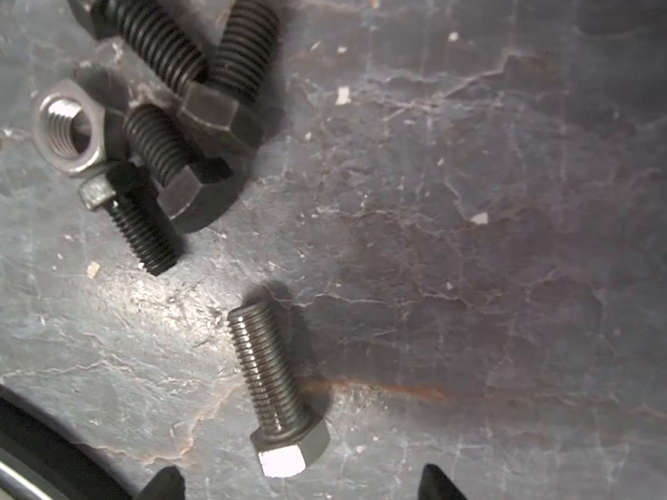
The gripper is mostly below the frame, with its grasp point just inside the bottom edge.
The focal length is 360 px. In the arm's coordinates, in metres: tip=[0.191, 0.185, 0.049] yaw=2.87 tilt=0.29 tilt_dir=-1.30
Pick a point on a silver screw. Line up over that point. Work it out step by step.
Silver screw: at (278, 390)
Spot straight below the gripper: (305, 447)
Offset right in the picture ≈ -0.009 m
Offset up in the picture ≈ 0.016 m
Picture right, in the arm's axes = (cos(yaw), sin(yaw)) = (cos(2.87), sin(2.87)) = (-0.963, 0.268)
Picture up, in the arm's axes = (-sin(yaw), cos(yaw)) = (-0.268, -0.963)
Move = offset right × picture right + offset up × picture up = -0.009 × (-0.963, 0.268) + 0.016 × (-0.268, -0.963) = (0.004, -0.018) m
New position = tip + move = (0.191, 0.185) + (0.004, -0.018) = (0.195, 0.167) m
Length of the move = √(0.004² + (-0.018)²) = 0.018 m
Lined up before the move (within 0.02 m)? 0.018 < 0.02, so yes
